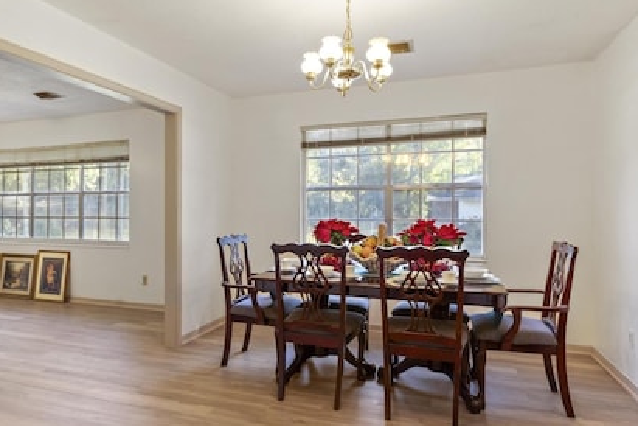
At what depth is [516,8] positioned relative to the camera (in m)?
2.74

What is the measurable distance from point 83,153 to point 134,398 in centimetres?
386

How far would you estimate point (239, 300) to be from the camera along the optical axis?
130 inches

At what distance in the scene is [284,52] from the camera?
3407mm

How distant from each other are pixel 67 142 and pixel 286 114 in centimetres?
310

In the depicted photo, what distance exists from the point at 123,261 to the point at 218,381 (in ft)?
9.62

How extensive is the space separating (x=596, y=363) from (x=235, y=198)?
3.68 meters

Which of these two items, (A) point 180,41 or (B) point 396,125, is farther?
(B) point 396,125

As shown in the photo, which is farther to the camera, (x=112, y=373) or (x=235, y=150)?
(x=235, y=150)

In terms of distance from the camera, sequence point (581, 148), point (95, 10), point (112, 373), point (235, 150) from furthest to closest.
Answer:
point (235, 150) → point (581, 148) → point (112, 373) → point (95, 10)

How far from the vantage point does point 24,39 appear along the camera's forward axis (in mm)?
2352

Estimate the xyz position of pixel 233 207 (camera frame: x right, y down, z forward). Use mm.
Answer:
(-997, -68, 4825)

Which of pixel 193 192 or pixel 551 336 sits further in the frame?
pixel 193 192

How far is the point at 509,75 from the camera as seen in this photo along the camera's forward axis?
3971 millimetres

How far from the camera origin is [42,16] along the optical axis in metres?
2.47

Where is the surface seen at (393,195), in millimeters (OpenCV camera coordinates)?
(747, -189, 4397)

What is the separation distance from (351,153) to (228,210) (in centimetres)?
152

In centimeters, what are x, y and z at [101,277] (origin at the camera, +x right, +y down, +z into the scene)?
(-282, 83, 532)

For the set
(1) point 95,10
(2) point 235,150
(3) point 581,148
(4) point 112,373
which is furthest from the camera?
(2) point 235,150

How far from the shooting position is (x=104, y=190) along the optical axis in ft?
17.7

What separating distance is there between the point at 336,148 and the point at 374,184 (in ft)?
1.86

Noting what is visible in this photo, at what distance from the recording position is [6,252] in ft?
18.7

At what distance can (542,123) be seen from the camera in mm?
3913
